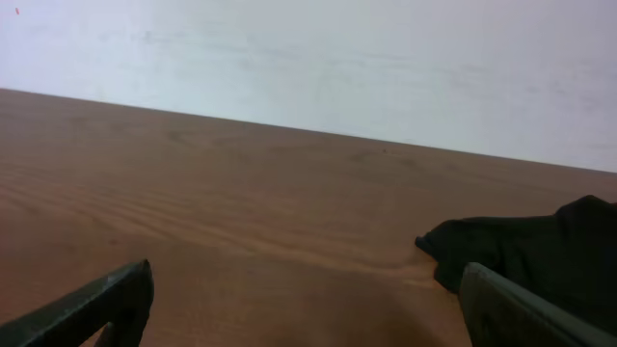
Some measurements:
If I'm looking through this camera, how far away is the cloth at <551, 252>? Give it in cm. about 33.2 centimetres
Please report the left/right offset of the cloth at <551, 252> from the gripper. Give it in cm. right 26.3 centimetres
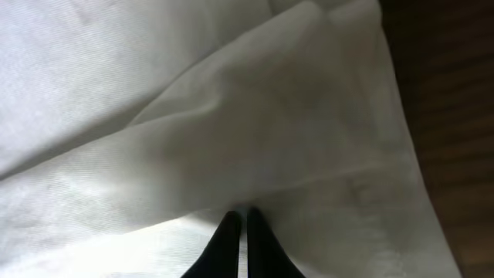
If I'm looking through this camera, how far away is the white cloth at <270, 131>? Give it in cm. about 8.5 centimetres
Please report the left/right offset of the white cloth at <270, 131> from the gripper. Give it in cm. right 0.9 centimetres
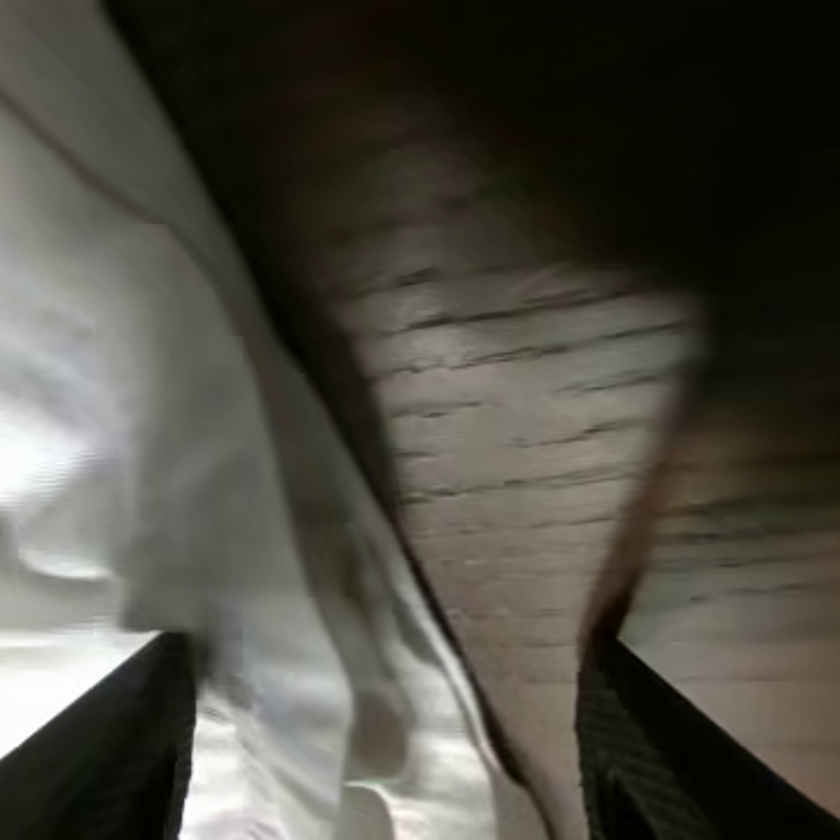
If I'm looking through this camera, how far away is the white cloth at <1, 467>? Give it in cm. about 8.3 centimetres
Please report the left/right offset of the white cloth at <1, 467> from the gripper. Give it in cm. left 4.2 centimetres
